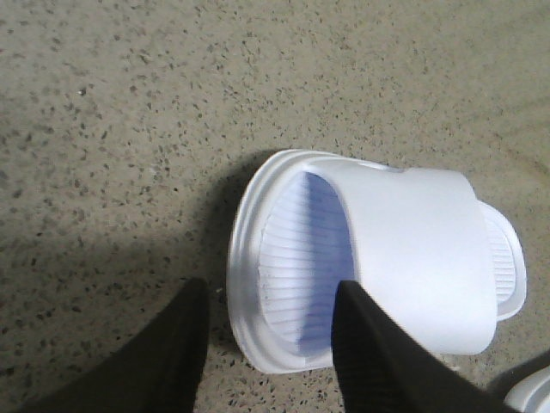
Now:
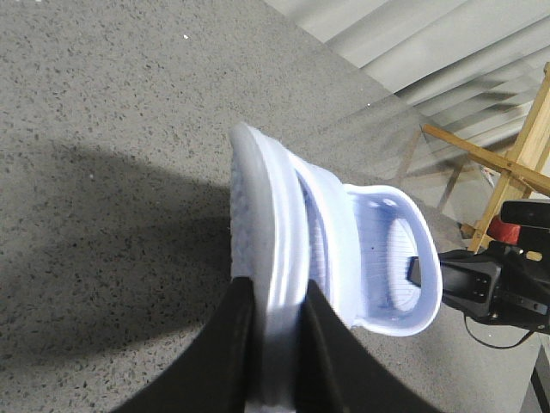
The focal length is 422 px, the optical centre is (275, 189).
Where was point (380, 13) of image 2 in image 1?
out of view
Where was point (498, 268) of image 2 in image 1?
out of view
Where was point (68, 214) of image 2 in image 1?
[335, 89]
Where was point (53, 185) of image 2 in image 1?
[328, 61]
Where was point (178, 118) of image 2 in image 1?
[419, 34]
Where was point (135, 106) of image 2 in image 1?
[389, 13]
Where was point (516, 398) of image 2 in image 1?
out of view
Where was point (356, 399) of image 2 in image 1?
on the gripper
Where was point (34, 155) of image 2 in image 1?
[319, 33]
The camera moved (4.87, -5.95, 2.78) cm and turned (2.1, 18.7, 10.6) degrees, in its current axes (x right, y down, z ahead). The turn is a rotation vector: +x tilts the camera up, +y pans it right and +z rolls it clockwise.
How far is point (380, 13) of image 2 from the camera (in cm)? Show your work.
Same point in image 1: out of view, so can't triangulate
Depth: about 59.1 cm
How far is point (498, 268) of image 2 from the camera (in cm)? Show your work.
Same point in image 1: out of view, so can't triangulate
Depth: about 36.6 cm
